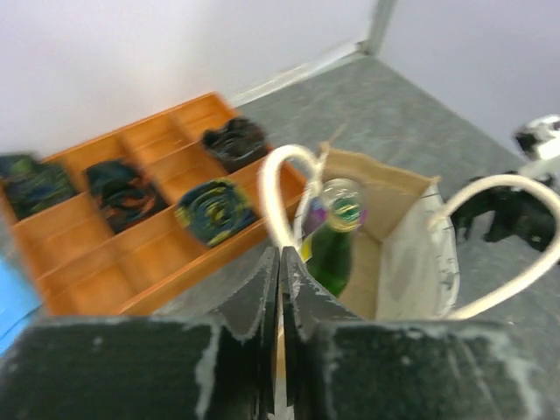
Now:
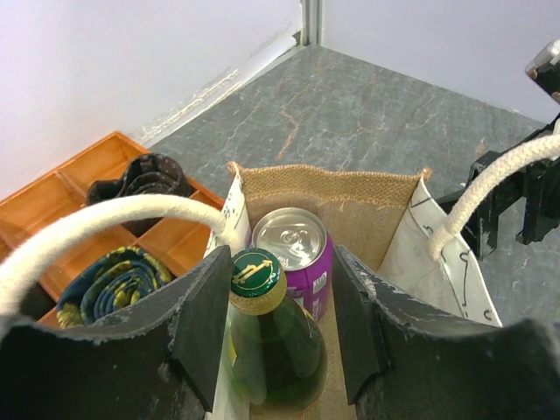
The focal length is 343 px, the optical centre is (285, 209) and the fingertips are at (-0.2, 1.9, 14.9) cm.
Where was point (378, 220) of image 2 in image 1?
[399, 201]
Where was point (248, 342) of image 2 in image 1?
[322, 246]
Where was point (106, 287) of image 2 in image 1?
[205, 201]
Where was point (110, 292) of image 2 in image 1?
[207, 205]
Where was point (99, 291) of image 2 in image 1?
[200, 203]
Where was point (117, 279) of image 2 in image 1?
[213, 198]
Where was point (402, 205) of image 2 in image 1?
[417, 194]
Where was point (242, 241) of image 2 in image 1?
[318, 191]
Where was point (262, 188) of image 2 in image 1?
[334, 163]
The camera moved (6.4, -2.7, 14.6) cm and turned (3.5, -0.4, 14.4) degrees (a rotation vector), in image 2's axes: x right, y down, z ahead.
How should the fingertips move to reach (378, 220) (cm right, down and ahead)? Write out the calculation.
In image 1: (399, 201)
Lens distortion: small
Without the rotation = (399, 201) rotated by (-3.5, 0.4, -14.4) degrees = (398, 193)
Disparity in y = 193 − 220 = -27 px
Pixels from centre = 193 − 209 = -16 px
Depth = (focal length × move down − pixels from centre × move ahead) / disparity = (343 × (-2.7) − (-16) × 14.6) / (-27) = (-926.1 − (-233.6)) / (-27) = -692.5 / (-27) = 25.6 cm
Right of the camera = (x − centre x) × depth / focal length = (378 − 285) × 25.6 / 343 = 6.9 cm
Down from the camera = (y − centre y) × depth / focal length = (220 − 209) × 25.6 / 343 = 0.8 cm
Offset = (right, down, depth) − fingertips = (6.9, 0.8, 25.6) − (-0.2, 1.9, 14.9) = (7.1, -1.1, 10.7) cm
If I closed now, would that point be between the fingertips? no
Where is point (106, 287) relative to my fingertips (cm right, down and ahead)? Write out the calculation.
In image 1: (205, 201)
Lens distortion: small
Without the rotation = (205, 201) rotated by (-3.5, 0.4, -14.4) degrees = (210, 242)
Disparity in x = 210 − 106 = 104 px
Pixels from centre = 210 − 285 = -75 px
Depth = (focal length × move right − pixels from centre × move ahead) / disparity = (343 × 6.4 − (-75) × 14.6) / 104 = (2195.2 − (-1095)) / 104 = 3290.2 / 104 = 31.6 cm
Right of the camera ≈ -16.6 cm
Down from the camera ≈ 7.3 cm
Offset = (right, down, depth) − fingertips = (-16.6, 7.3, 31.6) − (-0.2, 1.9, 14.9) = (-16.4, 5.4, 16.7) cm
If I closed now, would that point be between the fingertips? no
